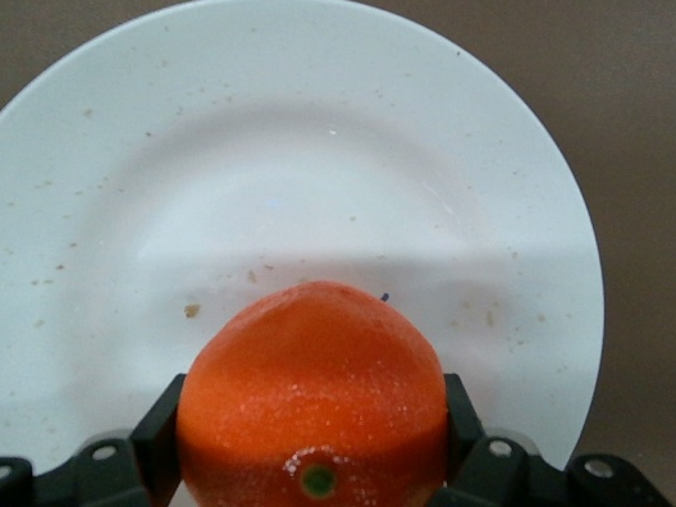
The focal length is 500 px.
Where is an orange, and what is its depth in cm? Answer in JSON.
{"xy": [314, 398], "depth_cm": 11.6}
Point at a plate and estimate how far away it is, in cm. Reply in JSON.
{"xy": [232, 149], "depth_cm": 17.5}
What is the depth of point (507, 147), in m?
0.166
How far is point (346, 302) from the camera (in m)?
0.140
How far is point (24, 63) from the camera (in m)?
0.173
